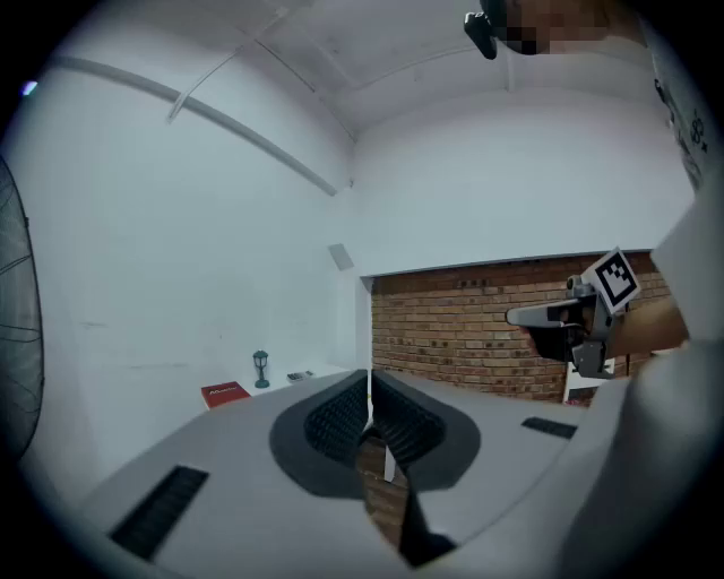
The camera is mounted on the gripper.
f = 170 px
the spot at pixel [498, 262] depth estimate: 95.1 cm.
lens-to-spot at pixel [433, 224] distance: 106.9 cm.
camera depth of the spot at pixel [255, 164]: 79.3 cm.
the spot at pixel [255, 155] distance from lens: 78.7 cm.
range to the spot at pixel [328, 145]: 127.4 cm.
the spot at pixel [429, 330] depth: 115.4 cm.
depth to the spot at pixel [508, 206]: 81.9 cm.
